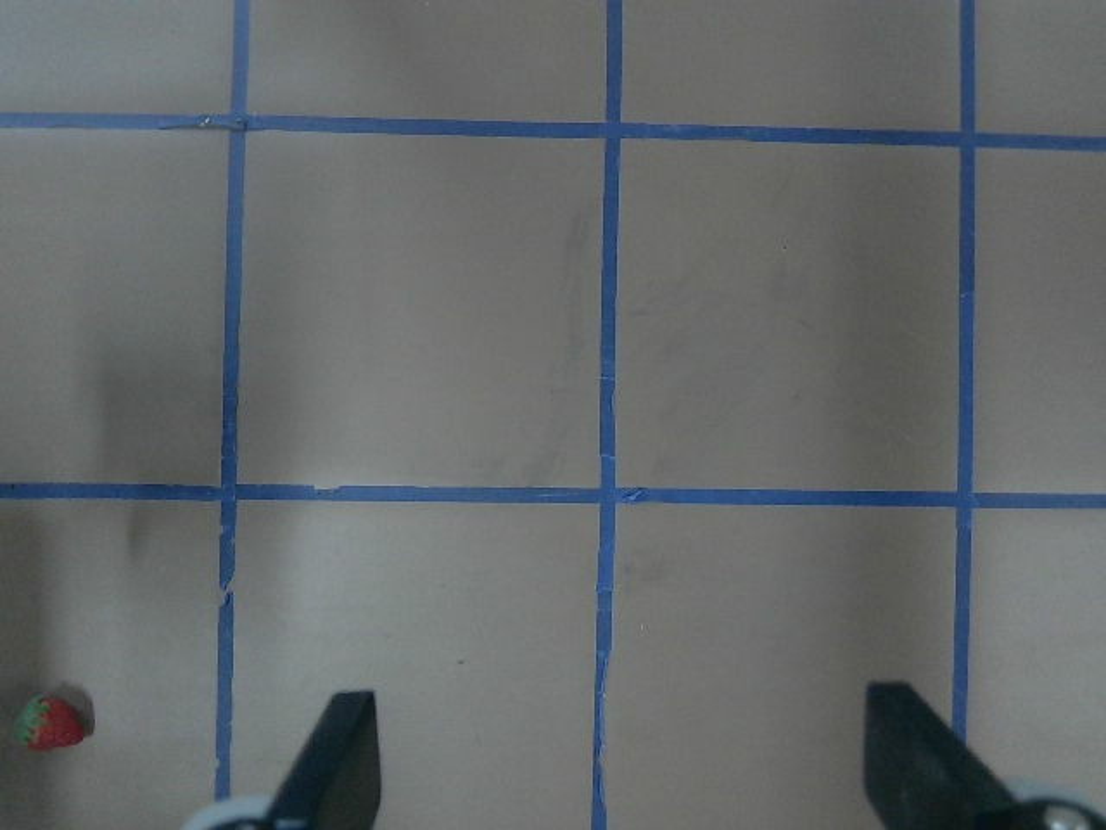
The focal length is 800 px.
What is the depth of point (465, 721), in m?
0.52
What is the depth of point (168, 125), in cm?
51.3
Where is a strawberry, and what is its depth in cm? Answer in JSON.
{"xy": [47, 725], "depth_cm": 48.7}
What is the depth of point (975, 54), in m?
0.53
